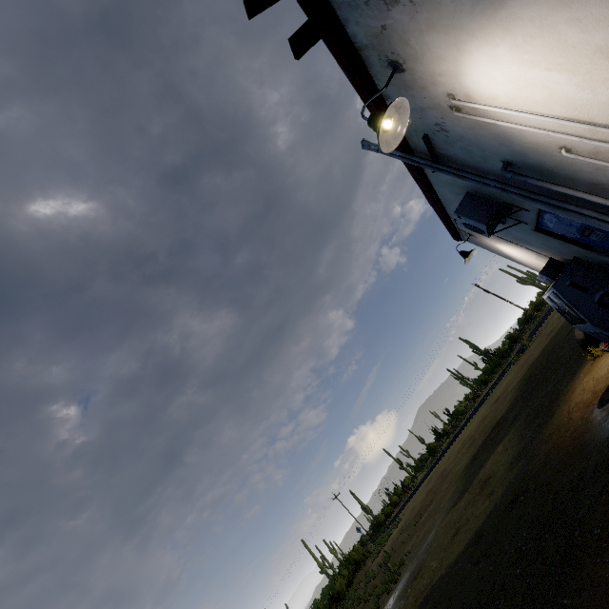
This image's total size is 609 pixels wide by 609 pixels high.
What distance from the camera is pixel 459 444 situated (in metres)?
24.8

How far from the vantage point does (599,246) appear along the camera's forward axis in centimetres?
462

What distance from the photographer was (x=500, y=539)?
227 inches

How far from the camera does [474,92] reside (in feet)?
8.75

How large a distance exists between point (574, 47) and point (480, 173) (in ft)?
8.10

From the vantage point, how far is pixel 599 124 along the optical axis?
7.49ft

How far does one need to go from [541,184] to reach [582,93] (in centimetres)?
137

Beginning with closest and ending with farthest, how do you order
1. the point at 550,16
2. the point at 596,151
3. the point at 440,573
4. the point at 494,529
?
the point at 550,16 < the point at 596,151 < the point at 494,529 < the point at 440,573

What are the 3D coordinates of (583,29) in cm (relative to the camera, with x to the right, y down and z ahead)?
(156, -154, 171)

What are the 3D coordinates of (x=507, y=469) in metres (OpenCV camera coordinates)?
(5.78, 4.69, 8.66)

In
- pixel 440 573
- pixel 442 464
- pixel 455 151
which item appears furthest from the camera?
pixel 442 464

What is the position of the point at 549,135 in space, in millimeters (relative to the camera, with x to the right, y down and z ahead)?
(2166, -1493, 2691)

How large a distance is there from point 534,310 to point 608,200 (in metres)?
42.2

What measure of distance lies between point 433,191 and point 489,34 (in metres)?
4.05

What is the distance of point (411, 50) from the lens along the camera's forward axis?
2.57 meters

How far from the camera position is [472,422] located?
2600cm

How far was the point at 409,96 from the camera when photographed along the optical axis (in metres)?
3.25

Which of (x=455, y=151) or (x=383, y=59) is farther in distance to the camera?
(x=455, y=151)

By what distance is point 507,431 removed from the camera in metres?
11.9

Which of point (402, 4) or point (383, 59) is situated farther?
point (383, 59)

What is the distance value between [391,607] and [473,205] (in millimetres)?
13528

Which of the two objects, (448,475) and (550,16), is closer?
(550,16)

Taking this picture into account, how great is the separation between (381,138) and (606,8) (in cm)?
158
